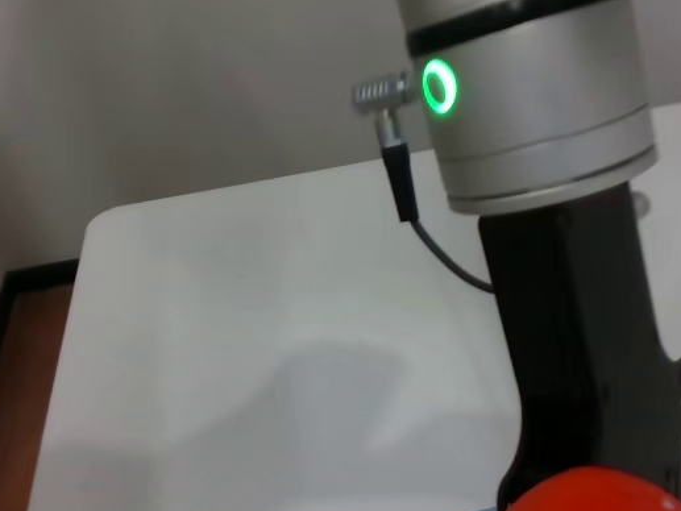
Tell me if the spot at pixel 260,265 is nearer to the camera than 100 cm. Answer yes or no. Yes.
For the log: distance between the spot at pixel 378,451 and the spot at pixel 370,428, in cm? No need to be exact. 2 cm.
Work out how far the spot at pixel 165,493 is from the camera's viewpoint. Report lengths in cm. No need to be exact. 45 cm.
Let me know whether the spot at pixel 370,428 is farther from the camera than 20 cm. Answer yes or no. Yes.
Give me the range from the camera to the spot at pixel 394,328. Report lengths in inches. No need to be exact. 21 in.
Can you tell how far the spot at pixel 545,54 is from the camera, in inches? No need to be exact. 9 in.
